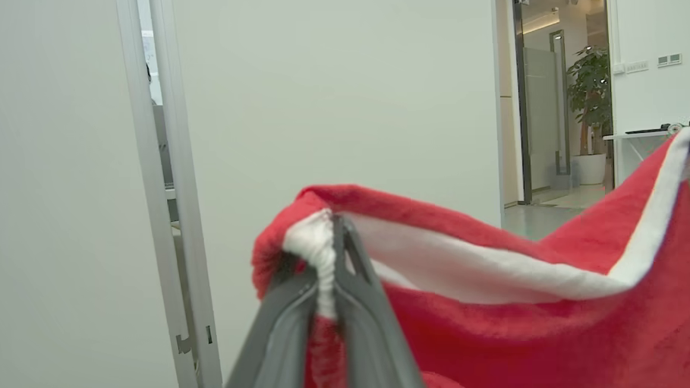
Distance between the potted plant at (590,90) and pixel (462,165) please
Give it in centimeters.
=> 349 cm
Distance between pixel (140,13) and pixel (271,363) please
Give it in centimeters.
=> 70 cm
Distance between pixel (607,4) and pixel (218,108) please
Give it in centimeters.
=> 403 cm
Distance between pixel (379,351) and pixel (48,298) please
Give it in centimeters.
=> 65 cm
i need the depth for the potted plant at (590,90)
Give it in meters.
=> 3.79 m
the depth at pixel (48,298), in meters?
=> 0.51 m
